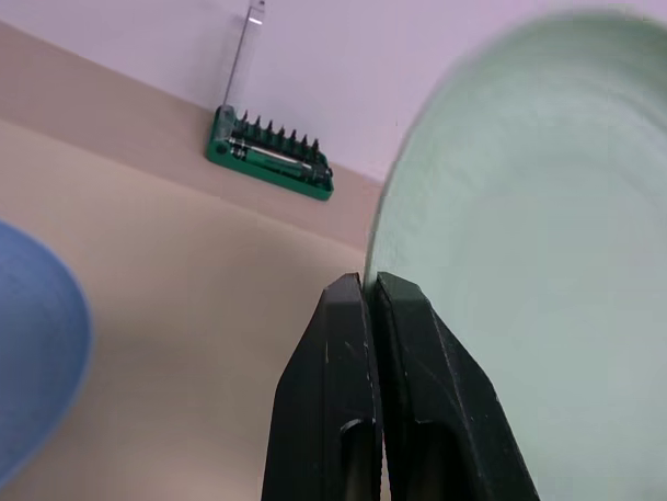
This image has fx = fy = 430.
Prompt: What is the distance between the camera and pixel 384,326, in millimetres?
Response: Around 79 millimetres.

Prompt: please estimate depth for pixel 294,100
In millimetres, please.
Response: About 557 millimetres from the camera.

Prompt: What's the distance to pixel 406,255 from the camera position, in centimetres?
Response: Its depth is about 11.5 centimetres.

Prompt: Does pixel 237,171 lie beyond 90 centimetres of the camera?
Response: nope

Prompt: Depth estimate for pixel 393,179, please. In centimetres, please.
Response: It's 11.0 centimetres away.

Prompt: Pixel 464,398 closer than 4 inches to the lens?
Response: yep

